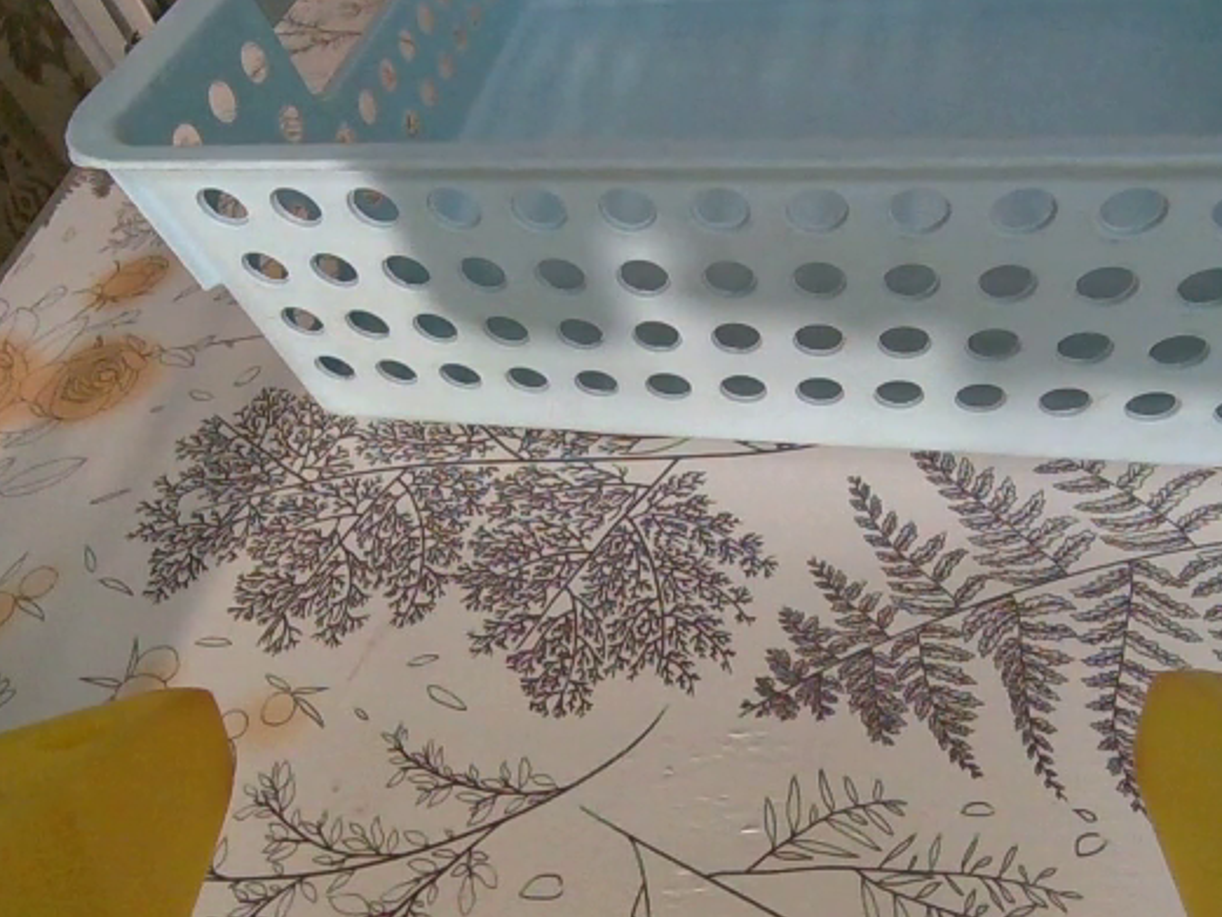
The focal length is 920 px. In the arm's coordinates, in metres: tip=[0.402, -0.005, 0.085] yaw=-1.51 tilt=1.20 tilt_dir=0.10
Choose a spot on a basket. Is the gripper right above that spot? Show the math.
Basket: at (892, 226)
Where the gripper would land: (731, 898)
Offset right in the image ≈ 0.033 m
Offset up in the image ≈ 0.072 m
Image right, in the arm's axes = (cos(yaw), sin(yaw)) = (cos(-1.51), sin(-1.51)) = (0.061, -0.998)
Image up, in the arm's axes = (-sin(yaw), cos(yaw)) = (0.998, 0.061)
Move = offset right × image right + offset up × image up = 0.033 × (0.061, -0.998) + 0.072 × (0.998, 0.061) = (0.074, -0.029) m
Goal = tip + move = (0.402, -0.005) + (0.074, -0.029) = (0.476, -0.034) m
Distance to move = √(0.074² + (-0.029)²) = 0.079 m
Lined up (within 0.02 m)? 0.079 ≥ 0.02, so no
